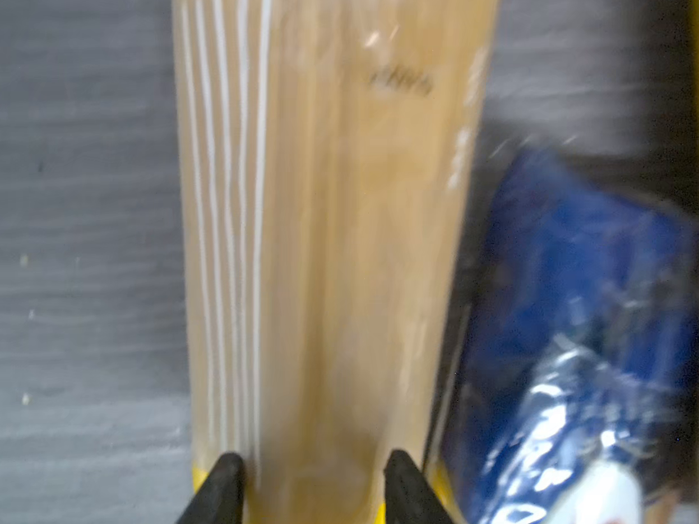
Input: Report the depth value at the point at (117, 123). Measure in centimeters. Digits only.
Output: 10.4
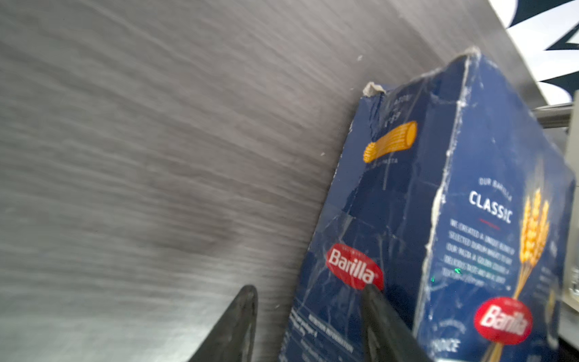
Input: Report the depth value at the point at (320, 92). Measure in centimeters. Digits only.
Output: 13.7
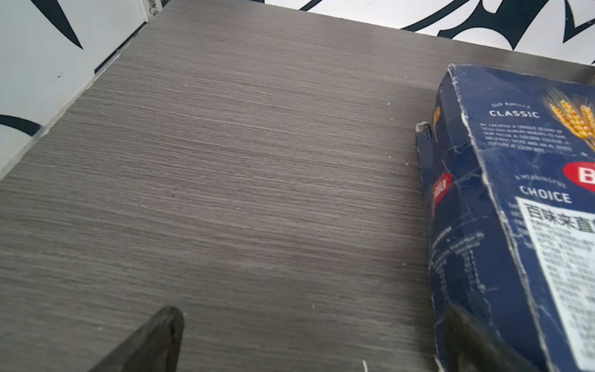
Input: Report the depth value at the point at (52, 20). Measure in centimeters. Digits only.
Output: 27.2
